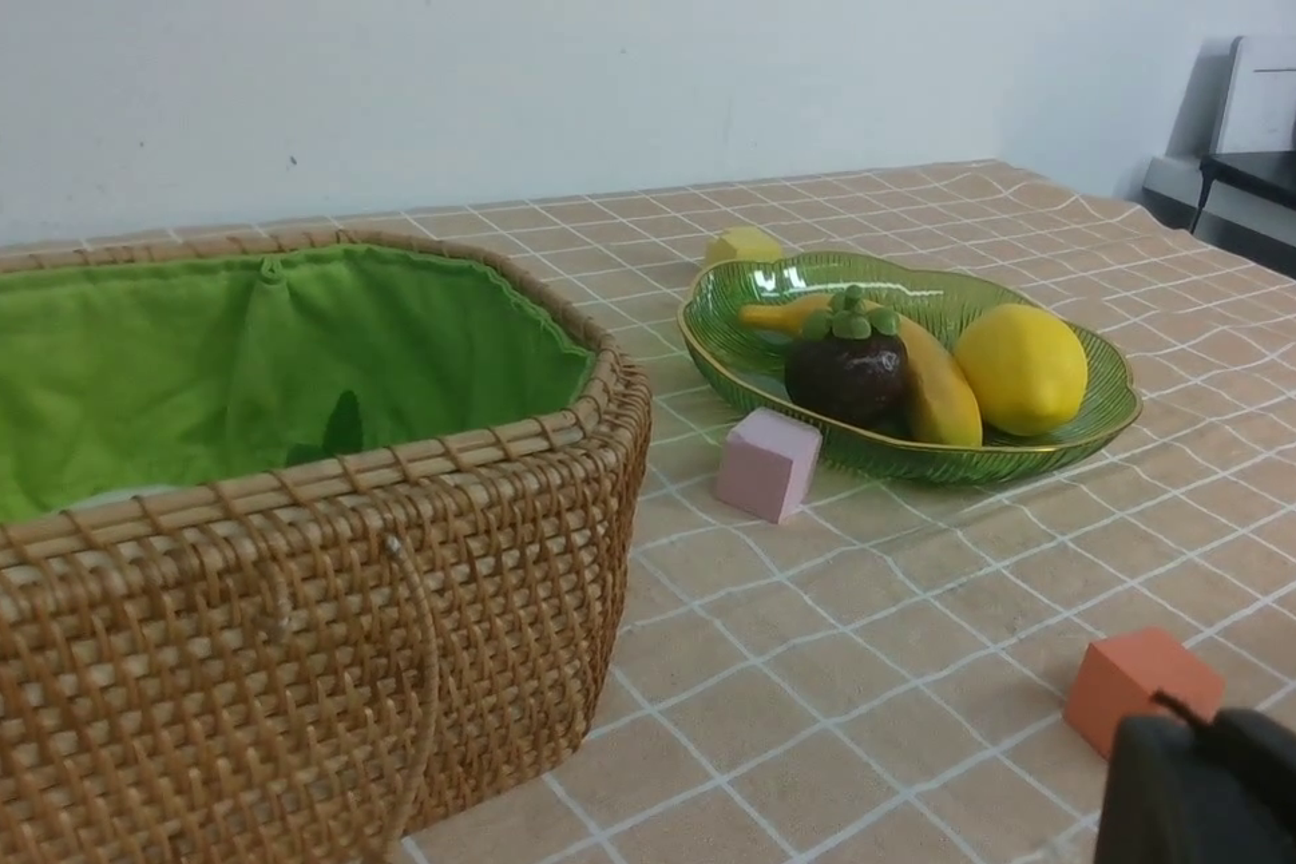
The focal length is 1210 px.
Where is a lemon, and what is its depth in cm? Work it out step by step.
Location: (1019, 356)
Endpoints: (997, 306), (1054, 428)
Apparent size = sqrt((1054 - 997)^2 + (428 - 306)^2) = 135 px
Real size ≈ 7.4 cm
Depth = focal length * real size / apparent size = 1210 * 7.4 / 135 = 66.3 cm
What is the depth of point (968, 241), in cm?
103.5
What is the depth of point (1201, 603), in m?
0.564
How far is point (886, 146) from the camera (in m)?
1.151
